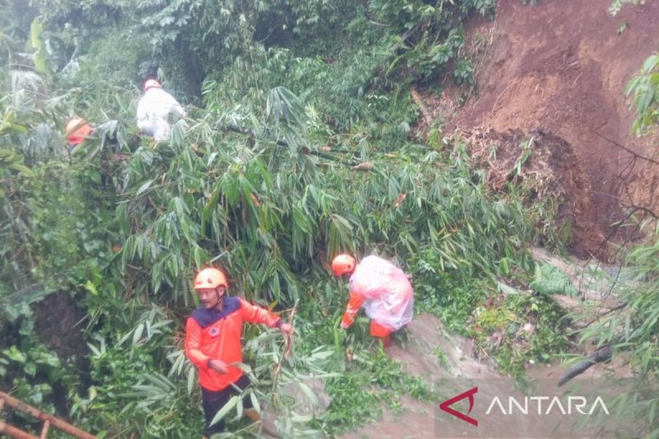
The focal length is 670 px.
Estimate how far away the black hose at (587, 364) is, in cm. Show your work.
Edges: (558, 381), (613, 351)
Physical span ≈ 42.2 cm
Span in the image = √((613 - 558)² + (381 - 351)²) = 63 px
Distance from the camera = focal length · physical span / span in the image = 670 · 42.2 / 63 = 448.8 cm
